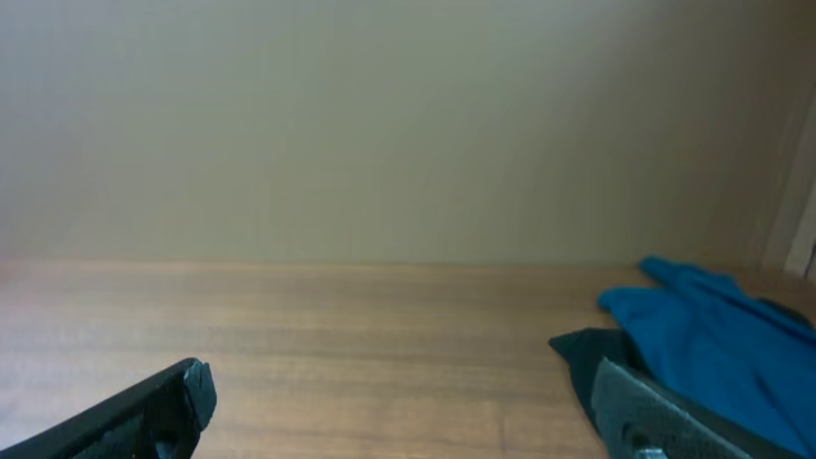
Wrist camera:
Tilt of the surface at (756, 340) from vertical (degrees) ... 83
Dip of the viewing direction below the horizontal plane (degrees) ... 21
